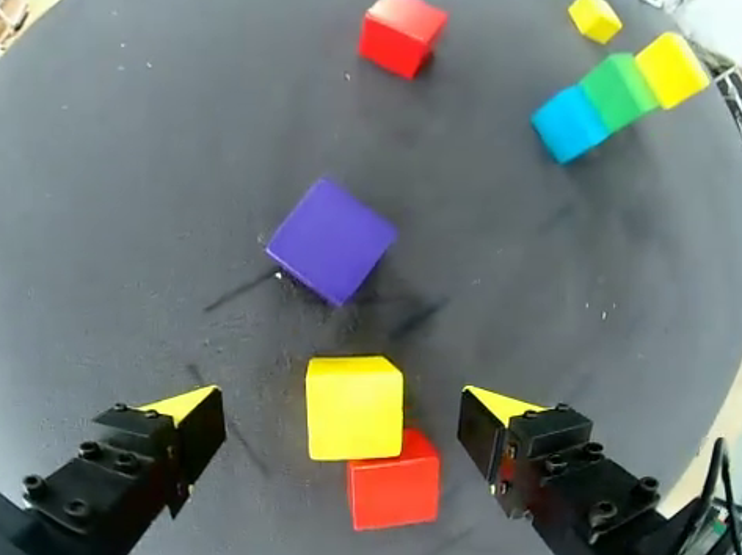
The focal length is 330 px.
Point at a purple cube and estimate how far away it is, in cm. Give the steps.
Pixel: (331, 239)
Opposite edges: (290, 212), (371, 272)
Size in pixels = √((371 − 290)² + (272 − 212)²) = 101 px
True size ≈ 3.0 cm
Depth = focal length × true size ÷ size in pixels = 330 × 3.0 ÷ 101 = 9.8 cm
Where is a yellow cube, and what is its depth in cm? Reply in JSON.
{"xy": [353, 406], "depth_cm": 9.4}
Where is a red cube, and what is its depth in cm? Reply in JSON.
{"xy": [392, 482], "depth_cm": 9.4}
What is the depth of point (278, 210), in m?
0.13
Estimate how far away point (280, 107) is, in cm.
13.1
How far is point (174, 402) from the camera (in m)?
0.08
